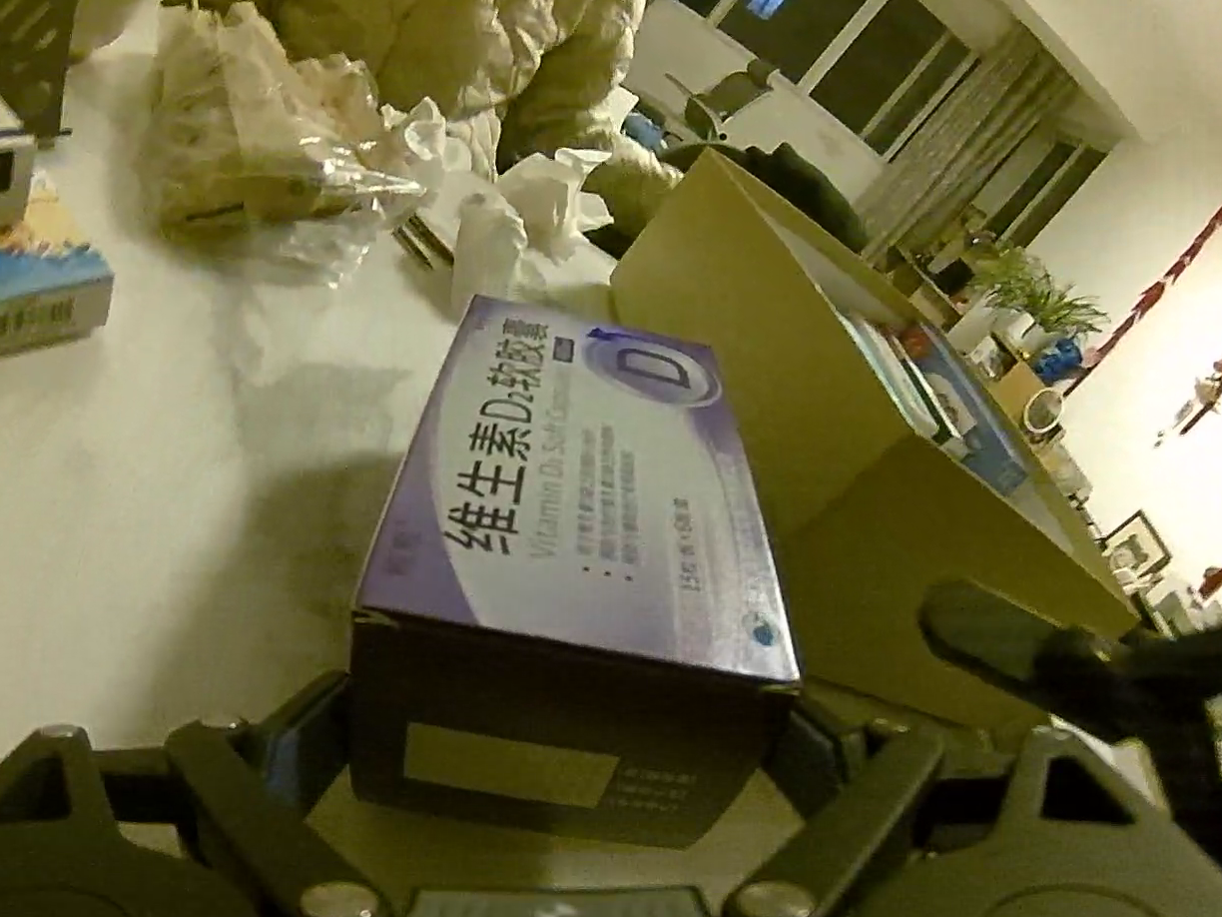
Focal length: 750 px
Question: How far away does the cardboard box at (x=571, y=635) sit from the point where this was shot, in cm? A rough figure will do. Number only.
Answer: 12

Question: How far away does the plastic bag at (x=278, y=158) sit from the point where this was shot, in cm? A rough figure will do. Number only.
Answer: 26

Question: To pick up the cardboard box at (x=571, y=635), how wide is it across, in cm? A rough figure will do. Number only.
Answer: 7

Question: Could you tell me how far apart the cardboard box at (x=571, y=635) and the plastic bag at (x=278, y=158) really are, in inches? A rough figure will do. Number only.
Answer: 10

